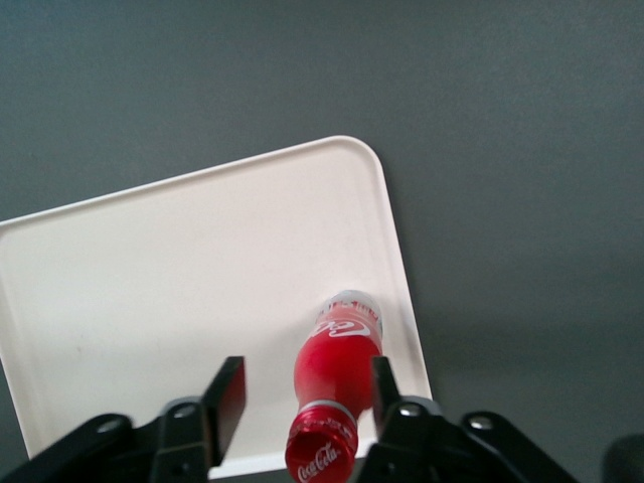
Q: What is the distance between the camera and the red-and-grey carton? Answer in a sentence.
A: This photo doesn't show any red-and-grey carton.
Q: Give the pixel coordinates of the tray.
A: [181, 282]
Q: Distance of the coke bottle from the lens? Answer in a sentence.
A: In this image, the depth of the coke bottle is roughly 19.4 centimeters.
